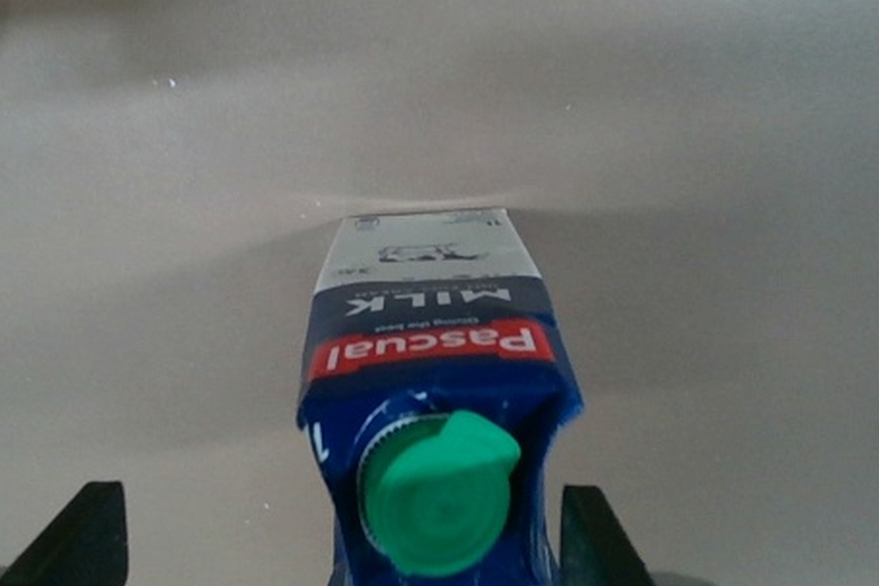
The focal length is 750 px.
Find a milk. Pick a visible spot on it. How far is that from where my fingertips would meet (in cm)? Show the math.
Where the fingertips would meet: pixel (342, 529), depth ≈ 16.4 cm
Milk: pixel (432, 463), depth ≈ 15.3 cm
Forward = object depth − fingertip depth = 15.3 − 16.4 = -1.1 cm
Right of the fingertips ≈ 1.9 cm
Down from the fingertips ≈ -1.8 cm
Total distance = √(forward² + right² + down²) = √((-1.1)² + 1.9² + (-1.8)²) = 2.8 cm
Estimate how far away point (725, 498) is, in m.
0.379
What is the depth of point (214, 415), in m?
0.369
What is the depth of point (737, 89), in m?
0.326
